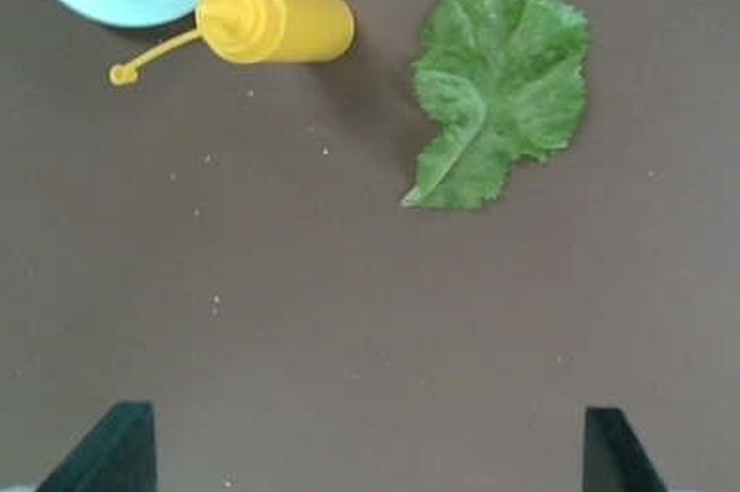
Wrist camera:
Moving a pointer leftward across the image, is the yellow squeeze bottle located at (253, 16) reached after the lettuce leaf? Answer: yes
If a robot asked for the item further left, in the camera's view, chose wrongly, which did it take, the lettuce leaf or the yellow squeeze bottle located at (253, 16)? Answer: the lettuce leaf
